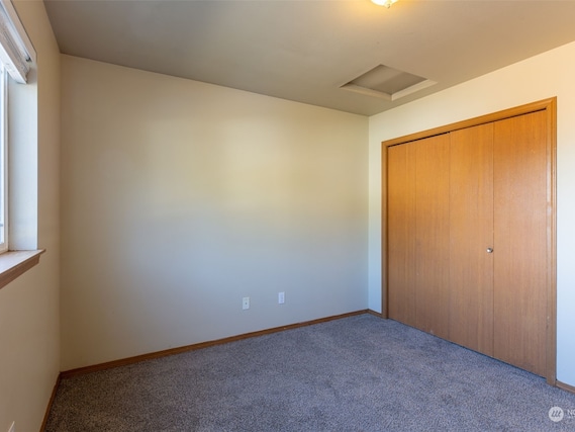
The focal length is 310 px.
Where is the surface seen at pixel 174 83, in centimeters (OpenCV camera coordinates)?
(-96, -113, 273)

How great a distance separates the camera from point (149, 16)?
1913mm

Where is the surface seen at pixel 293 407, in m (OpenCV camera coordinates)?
(0.04, 1.19, 1.96)

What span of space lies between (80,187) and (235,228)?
126cm

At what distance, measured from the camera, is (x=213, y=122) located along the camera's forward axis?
2.89 metres

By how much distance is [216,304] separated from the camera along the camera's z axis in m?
2.92

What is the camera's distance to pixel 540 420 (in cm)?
178

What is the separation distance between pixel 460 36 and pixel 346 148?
1.71 meters

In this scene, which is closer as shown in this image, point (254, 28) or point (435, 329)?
point (254, 28)

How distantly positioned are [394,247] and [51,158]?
125 inches

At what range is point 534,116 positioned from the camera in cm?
229

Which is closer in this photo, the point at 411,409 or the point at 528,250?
the point at 411,409

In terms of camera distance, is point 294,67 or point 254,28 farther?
point 294,67

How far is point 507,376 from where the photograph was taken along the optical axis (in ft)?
7.46

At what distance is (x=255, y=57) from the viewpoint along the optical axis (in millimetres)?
2373

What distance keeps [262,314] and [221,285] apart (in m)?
0.53

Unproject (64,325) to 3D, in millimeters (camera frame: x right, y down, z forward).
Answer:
(-1645, 806, 2391)

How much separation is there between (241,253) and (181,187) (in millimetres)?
814

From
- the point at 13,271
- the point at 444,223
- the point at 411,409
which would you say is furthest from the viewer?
the point at 444,223

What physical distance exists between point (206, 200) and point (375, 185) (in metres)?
1.97

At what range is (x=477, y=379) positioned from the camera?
2235mm

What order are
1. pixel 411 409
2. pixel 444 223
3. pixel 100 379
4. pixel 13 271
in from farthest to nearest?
pixel 444 223 → pixel 100 379 → pixel 411 409 → pixel 13 271

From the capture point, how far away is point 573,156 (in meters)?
2.06
